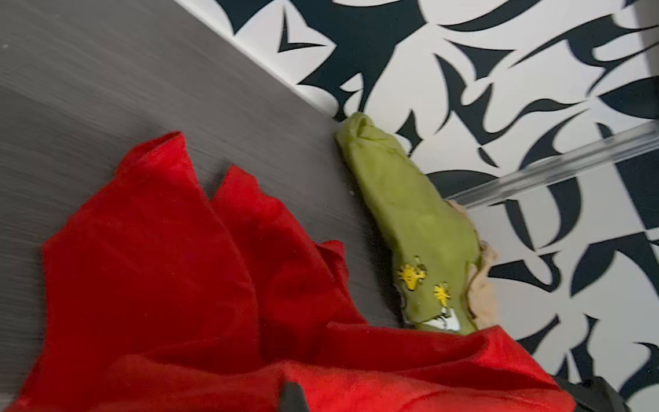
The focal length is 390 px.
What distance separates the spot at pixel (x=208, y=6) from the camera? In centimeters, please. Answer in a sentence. Looking through the camera, the spot at pixel (x=208, y=6) is about 46 cm away.
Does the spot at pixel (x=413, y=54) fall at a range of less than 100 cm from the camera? yep
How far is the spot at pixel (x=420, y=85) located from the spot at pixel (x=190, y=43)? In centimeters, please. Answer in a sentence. Measured point to point, the spot at pixel (x=420, y=85) and the spot at pixel (x=190, y=43) are 37 cm apart.
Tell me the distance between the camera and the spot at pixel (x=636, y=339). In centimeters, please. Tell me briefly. The spot at pixel (x=636, y=339) sits 74 cm from the camera.
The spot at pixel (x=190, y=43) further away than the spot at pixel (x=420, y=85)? nope
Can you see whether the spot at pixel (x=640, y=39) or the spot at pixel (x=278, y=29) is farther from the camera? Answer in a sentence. When the spot at pixel (x=640, y=39) and the spot at pixel (x=278, y=29) are compared by camera distance, the farther is the spot at pixel (x=640, y=39).
